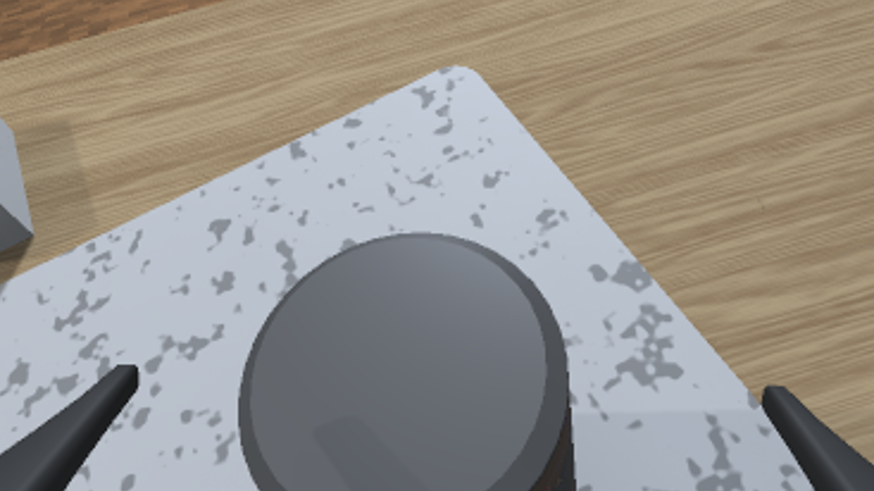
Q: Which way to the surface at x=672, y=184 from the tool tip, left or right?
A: Right for the surface at x=672, y=184.
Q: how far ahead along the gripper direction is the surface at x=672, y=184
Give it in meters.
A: Something like 0.181m.
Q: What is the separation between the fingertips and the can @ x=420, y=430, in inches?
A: It measures 0.6in.
